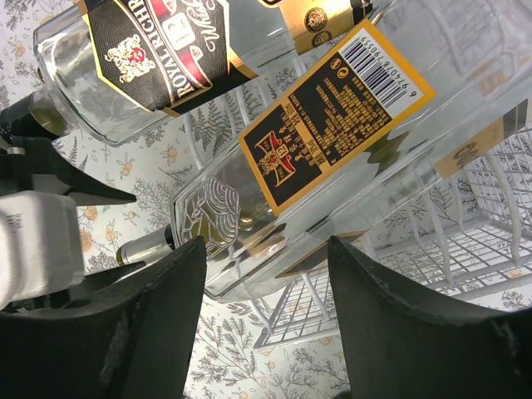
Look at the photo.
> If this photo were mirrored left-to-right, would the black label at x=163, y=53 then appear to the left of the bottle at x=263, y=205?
no
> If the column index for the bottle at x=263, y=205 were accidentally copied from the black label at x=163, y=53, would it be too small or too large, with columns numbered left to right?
too small
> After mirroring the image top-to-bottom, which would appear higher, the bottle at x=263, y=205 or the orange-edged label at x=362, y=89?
the bottle
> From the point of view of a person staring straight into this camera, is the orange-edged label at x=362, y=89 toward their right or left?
left
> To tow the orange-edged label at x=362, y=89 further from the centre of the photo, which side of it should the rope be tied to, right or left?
right
